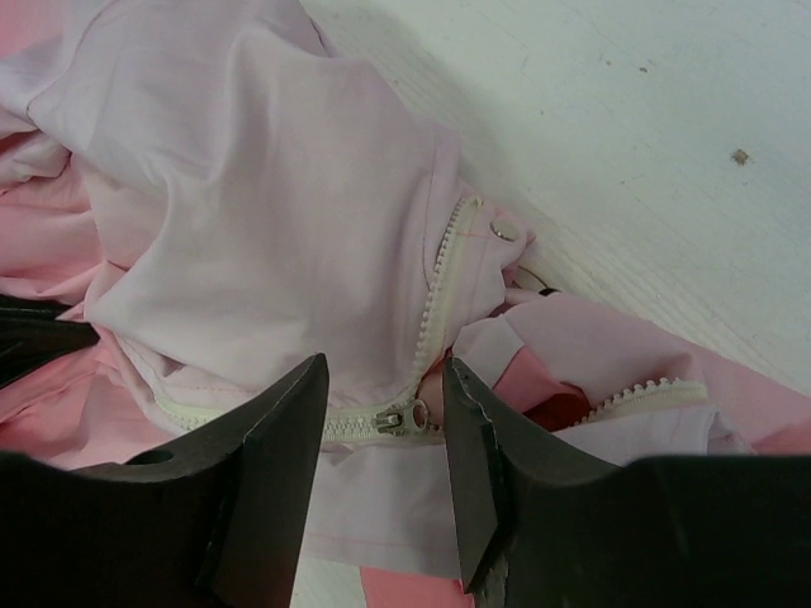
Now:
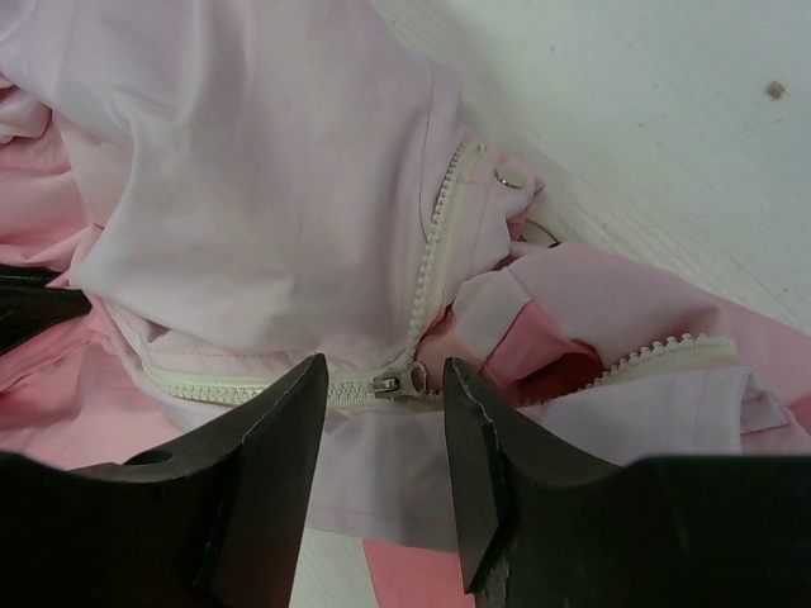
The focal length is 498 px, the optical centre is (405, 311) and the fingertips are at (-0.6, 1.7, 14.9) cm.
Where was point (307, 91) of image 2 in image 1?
[322, 152]
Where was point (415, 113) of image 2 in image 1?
[419, 173]
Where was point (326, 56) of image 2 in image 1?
[340, 121]
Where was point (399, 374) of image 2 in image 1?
[401, 411]
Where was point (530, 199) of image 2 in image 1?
[522, 249]
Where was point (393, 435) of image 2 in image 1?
[394, 467]
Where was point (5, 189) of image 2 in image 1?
[22, 226]
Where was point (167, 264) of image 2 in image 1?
[187, 304]
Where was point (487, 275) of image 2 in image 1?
[484, 321]
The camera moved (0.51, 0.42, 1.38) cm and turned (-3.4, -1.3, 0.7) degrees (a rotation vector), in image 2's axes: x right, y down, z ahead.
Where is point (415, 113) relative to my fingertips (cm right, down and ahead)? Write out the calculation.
Same point in image 1: (419, 173)
Lens distortion: small
Without the rotation = (419, 173) rotated by (3.4, 1.3, -0.7) degrees = (429, 140)
Shift in y = 140 - 113 = 27 px
Pixels from centre = 140 - 311 = -171 px
Depth = (focal length * move down - pixels from centre * move ahead) / shift = (498 * 0.42 - (-171) * 1.38) / 27 = (209.16 - (-235.98)) / 27 = 445.14 / 27 = 16.5 cm
Right of the camera = (x - centre x) * depth / focal length = (415 - 405) * 16.5 / 498 = 0.3 cm
Down from the camera = (y - centre y) * depth / focal length = (113 - 311) * 16.5 / 498 = -6.6 cm
From the fingertips = (right, down, depth) - fingertips = (0.3, -6.6, 16.5) - (-0.6, 1.7, 14.9) = (0.9, -8.3, 1.6) cm
Is that point where the fingertips would close? no
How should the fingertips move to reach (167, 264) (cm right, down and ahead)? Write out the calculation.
Same point in image 1: (187, 304)
Lens distortion: small
Without the rotation = (187, 304) rotated by (3.4, 1.3, -0.7) degrees = (200, 277)
Shift in x = 200 - 167 = 33 px
Pixels from centre = 200 - 405 = -205 px
Depth = (focal length * move right - pixels from centre * move ahead) / shift = (498 * 0.51 - (-205) * 1.38) / 33 = (253.98 - (-282.9)) / 33 = 536.88 / 33 = 16.3 cm
Right of the camera = (x - centre x) * depth / focal length = (167 - 405) * 16.3 / 498 = -7.8 cm
Down from the camera = (y - centre y) * depth / focal length = (264 - 311) * 16.3 / 498 = -1.5 cm
From the fingertips = (right, down, depth) - fingertips = (-7.8, -1.5, 16.3) - (-0.6, 1.7, 14.9) = (-7.2, -3.2, 1.4) cm
Is that point where the fingertips would close? no
